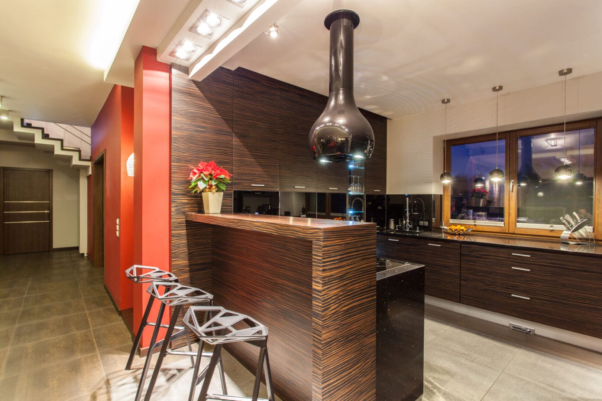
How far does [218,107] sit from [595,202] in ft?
14.0

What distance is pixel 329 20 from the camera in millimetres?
1845

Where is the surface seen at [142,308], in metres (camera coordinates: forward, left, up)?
(2.36, 1.37, -0.93)

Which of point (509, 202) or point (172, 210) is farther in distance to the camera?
point (509, 202)

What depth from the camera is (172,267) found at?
2439mm

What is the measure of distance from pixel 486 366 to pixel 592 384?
0.69m

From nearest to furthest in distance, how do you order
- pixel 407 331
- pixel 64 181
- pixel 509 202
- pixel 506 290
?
1. pixel 407 331
2. pixel 506 290
3. pixel 509 202
4. pixel 64 181

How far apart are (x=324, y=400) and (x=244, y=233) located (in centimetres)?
124

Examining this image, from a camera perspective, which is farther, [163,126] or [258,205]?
[258,205]

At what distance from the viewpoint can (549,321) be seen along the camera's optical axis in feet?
8.80

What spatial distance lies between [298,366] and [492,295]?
254cm

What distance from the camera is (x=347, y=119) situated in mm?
1747

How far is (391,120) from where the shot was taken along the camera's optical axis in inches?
188

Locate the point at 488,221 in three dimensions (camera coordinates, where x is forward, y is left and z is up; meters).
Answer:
(3.91, -2.67, -0.30)

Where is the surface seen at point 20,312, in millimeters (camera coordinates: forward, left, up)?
(3217, 3292, -1320)

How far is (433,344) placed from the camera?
2650 millimetres

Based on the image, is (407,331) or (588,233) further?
(588,233)

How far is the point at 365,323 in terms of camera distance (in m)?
1.48

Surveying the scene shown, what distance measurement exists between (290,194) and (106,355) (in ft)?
7.64

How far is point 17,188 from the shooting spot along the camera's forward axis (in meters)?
6.44

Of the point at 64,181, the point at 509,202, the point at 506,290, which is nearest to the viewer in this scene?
the point at 506,290

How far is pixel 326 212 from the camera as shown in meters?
3.85

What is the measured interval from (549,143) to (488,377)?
9.72 ft
